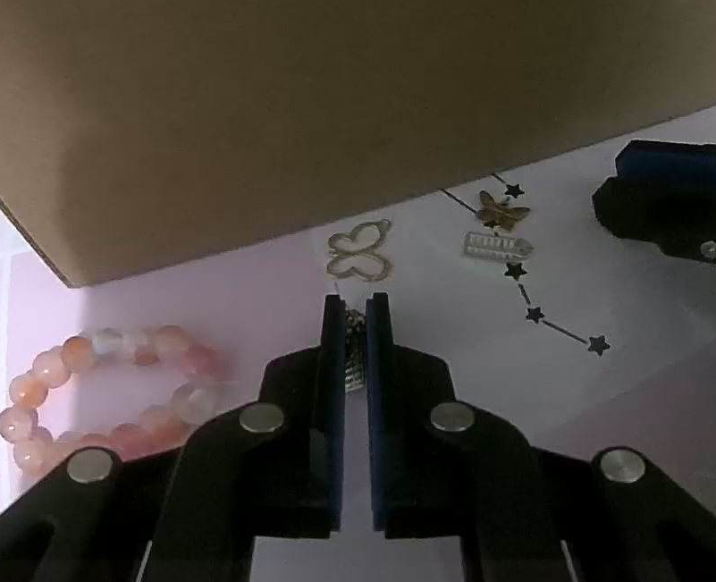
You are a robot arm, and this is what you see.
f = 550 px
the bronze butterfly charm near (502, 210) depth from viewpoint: 6.0in.
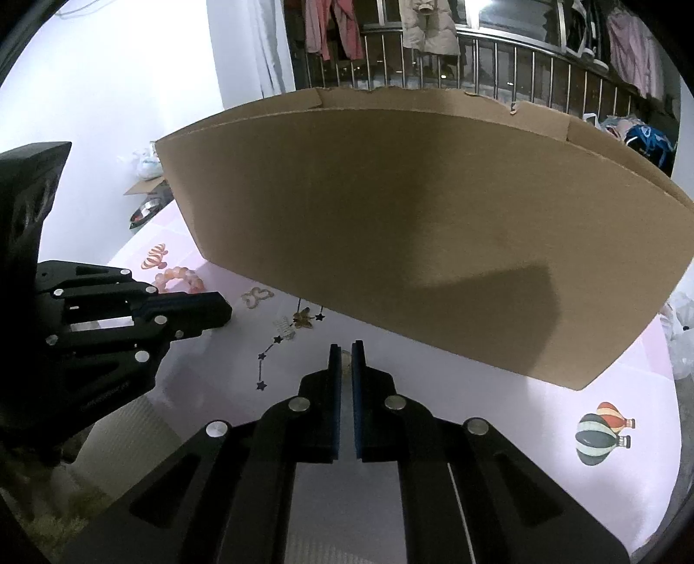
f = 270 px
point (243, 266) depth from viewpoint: 7.1in.
